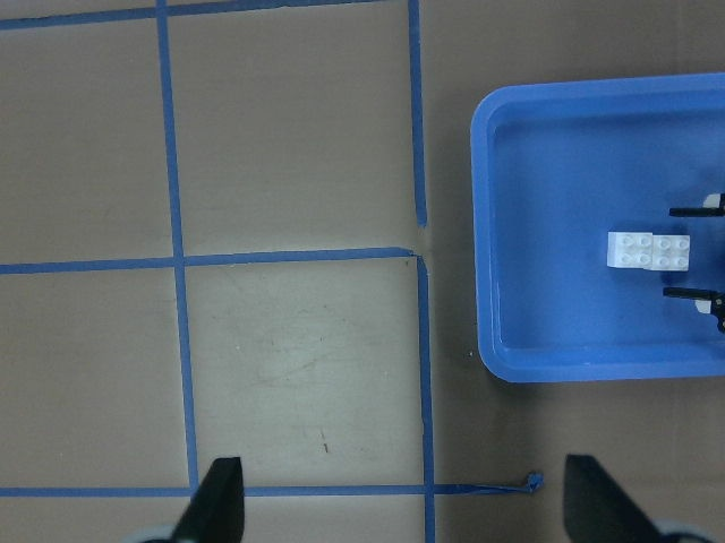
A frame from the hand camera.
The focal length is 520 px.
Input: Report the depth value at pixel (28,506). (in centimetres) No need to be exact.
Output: 56 cm
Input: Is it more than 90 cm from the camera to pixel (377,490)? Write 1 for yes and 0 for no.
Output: 0
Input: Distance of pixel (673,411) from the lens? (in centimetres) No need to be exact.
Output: 50 cm
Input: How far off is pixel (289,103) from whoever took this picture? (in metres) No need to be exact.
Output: 0.50 m
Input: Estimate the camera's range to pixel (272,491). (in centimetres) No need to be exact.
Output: 54 cm
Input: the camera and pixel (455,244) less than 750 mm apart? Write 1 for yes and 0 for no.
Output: 1
